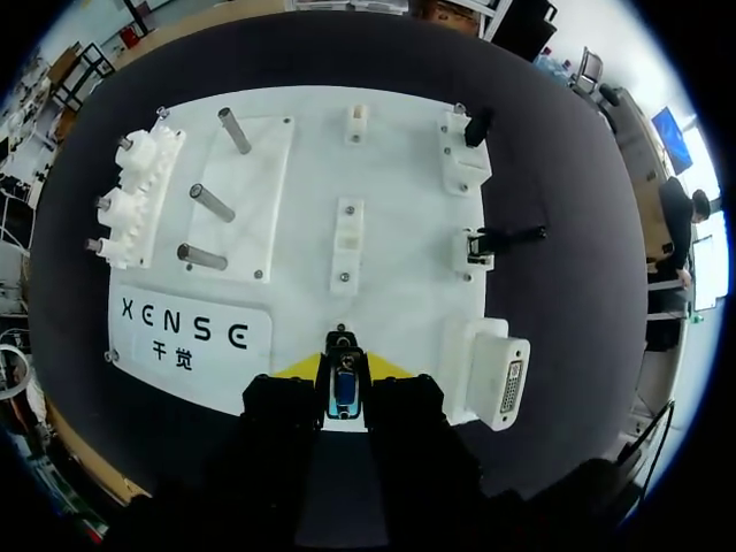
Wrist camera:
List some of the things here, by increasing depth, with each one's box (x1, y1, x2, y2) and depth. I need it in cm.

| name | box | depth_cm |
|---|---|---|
| metal peg | [177, 244, 228, 270] | 9.0 |
| metal peg | [190, 183, 235, 223] | 9.4 |
| metal peg | [217, 107, 252, 154] | 10.1 |
| white plastic block | [437, 317, 530, 431] | 10.6 |
| white plastic block | [438, 112, 492, 198] | 13.8 |
| white plastic block | [452, 229, 494, 278] | 13.8 |
| white plastic block | [329, 198, 365, 297] | 14.1 |
| white plastic block | [345, 105, 369, 146] | 14.3 |
| white board | [110, 86, 485, 415] | 15.4 |

